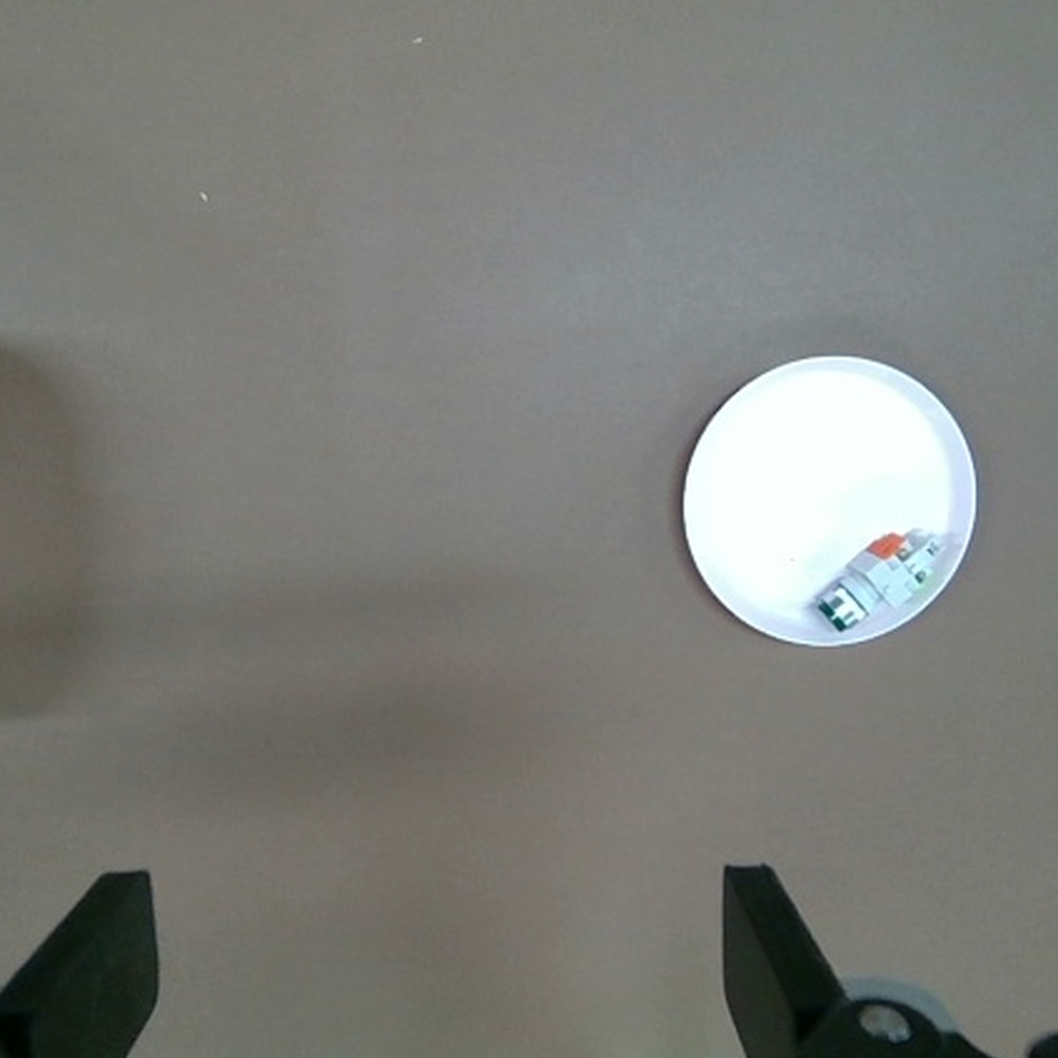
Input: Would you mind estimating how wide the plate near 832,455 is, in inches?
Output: 7.3 in.
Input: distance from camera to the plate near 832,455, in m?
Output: 0.623 m.
